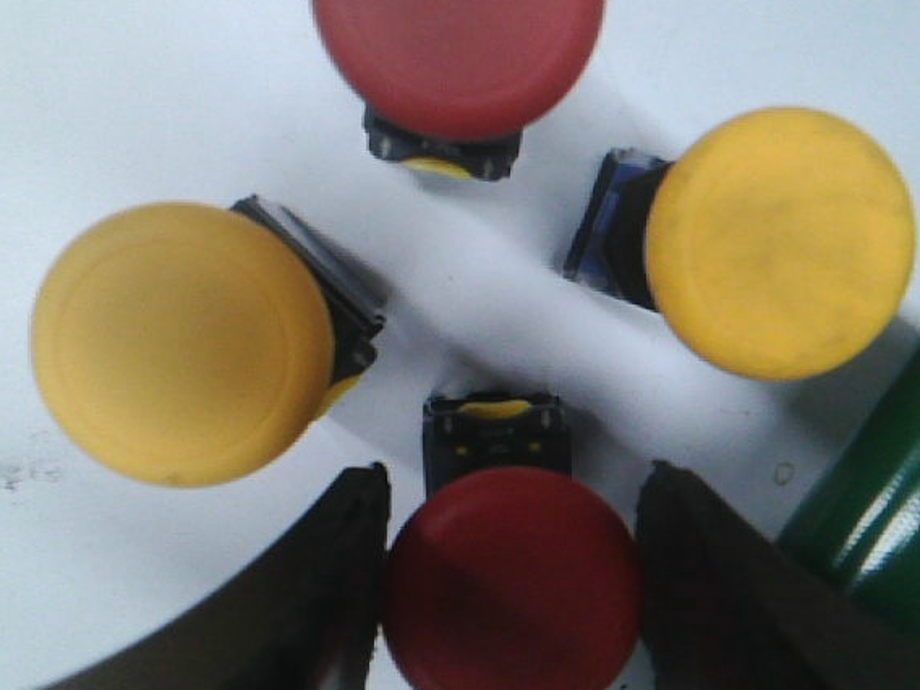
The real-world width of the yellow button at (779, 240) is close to 37 mm.
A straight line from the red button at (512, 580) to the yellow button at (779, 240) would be 60 mm long.
